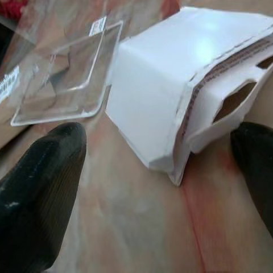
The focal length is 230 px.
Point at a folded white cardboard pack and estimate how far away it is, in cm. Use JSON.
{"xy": [195, 79], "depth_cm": 9.2}
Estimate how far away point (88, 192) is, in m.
0.175
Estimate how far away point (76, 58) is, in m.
0.282
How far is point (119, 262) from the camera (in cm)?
13.1
